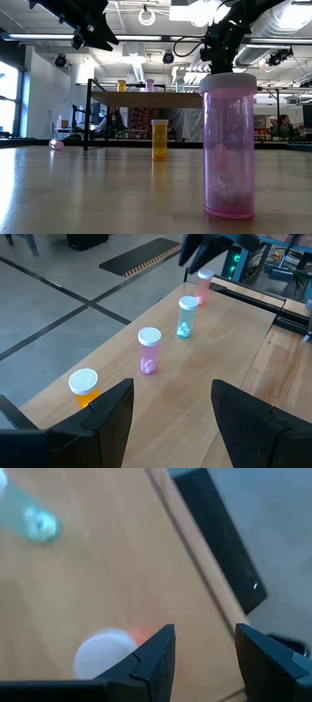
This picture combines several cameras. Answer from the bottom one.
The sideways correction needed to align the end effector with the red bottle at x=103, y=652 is 1.8 in to the left.
